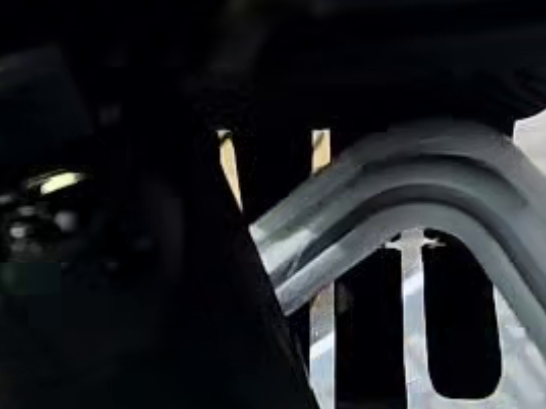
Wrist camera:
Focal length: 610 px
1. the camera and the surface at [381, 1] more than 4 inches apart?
no
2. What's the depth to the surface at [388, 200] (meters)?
0.084 meters
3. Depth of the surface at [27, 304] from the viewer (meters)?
0.055 meters
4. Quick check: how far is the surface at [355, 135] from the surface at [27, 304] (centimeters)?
4.8 centimeters
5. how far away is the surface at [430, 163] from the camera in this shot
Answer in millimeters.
82 millimeters
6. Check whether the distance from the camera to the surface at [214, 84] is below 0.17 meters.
yes
